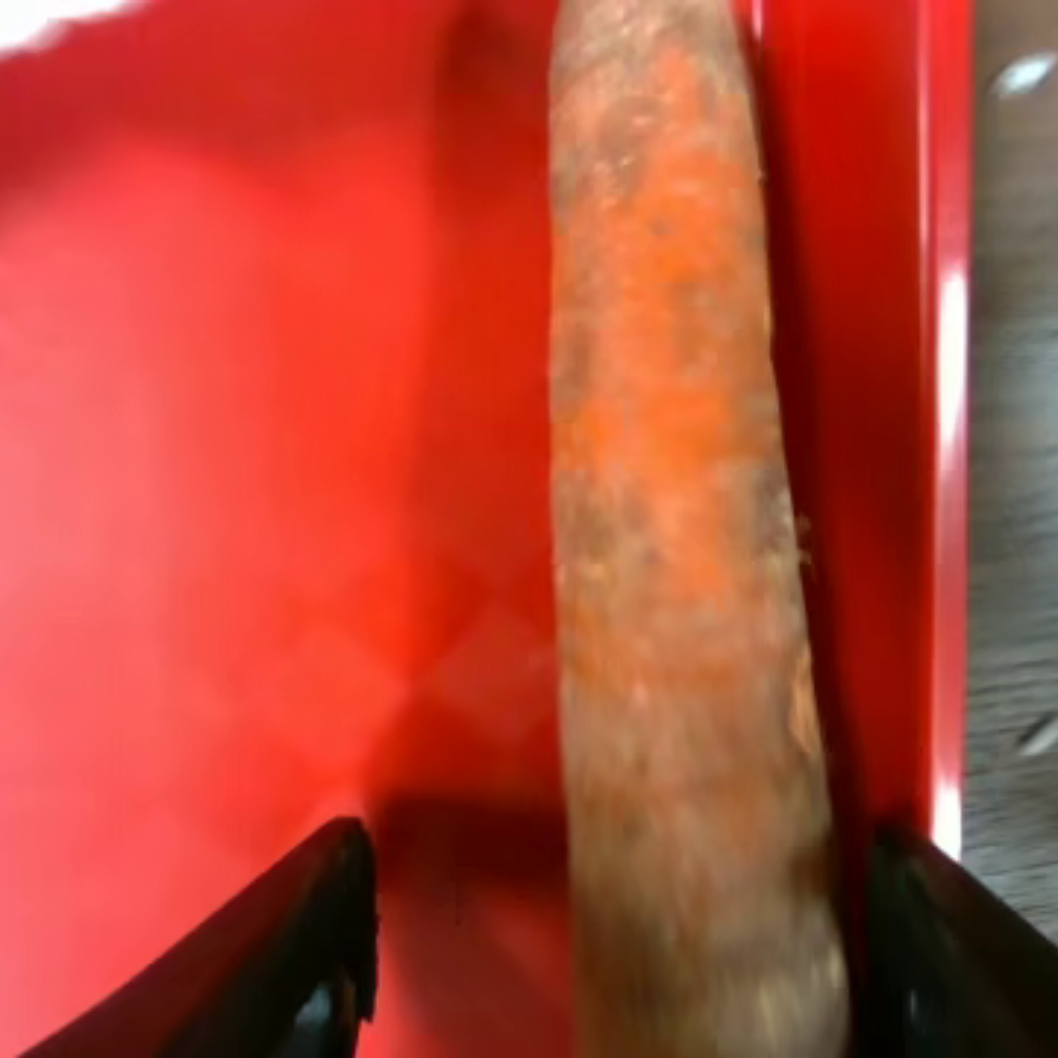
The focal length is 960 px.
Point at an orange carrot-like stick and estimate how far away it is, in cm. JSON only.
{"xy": [712, 965], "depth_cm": 8.3}
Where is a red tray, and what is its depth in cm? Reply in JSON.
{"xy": [116, 559], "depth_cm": 9.4}
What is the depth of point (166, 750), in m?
0.098
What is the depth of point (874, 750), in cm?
8.9
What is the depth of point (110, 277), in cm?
9.1
